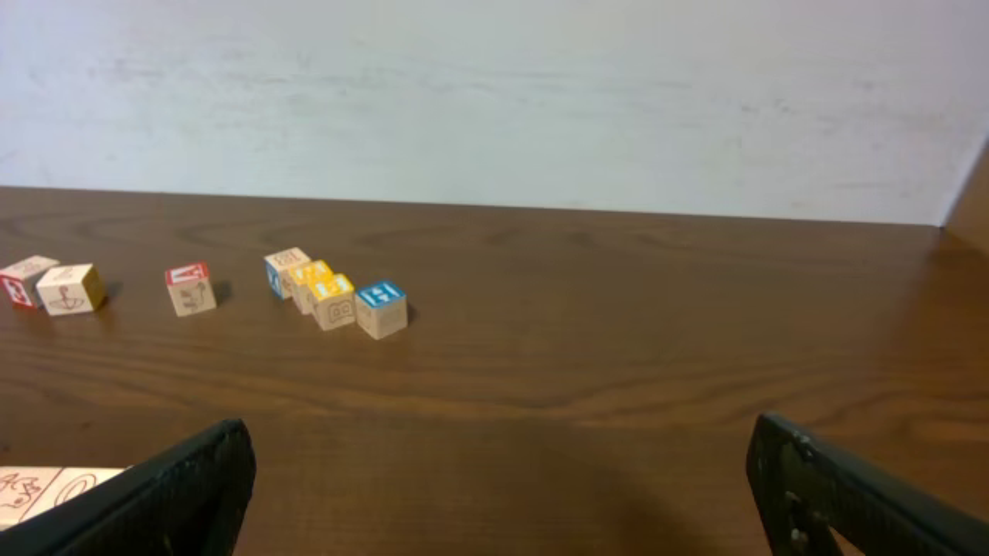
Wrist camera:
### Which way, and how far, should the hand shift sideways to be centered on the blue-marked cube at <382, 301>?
It comes to 82 millimeters left.

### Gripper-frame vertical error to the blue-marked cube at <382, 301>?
Shift 102 millimeters down.

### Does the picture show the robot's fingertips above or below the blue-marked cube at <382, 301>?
The robot's fingertips appear below the blue-marked cube at <382, 301> in the picture.

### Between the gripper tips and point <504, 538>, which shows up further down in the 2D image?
In the 2D image, point <504, 538> appears further down.

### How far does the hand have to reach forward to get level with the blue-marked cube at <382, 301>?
That'd be 261 millimeters.

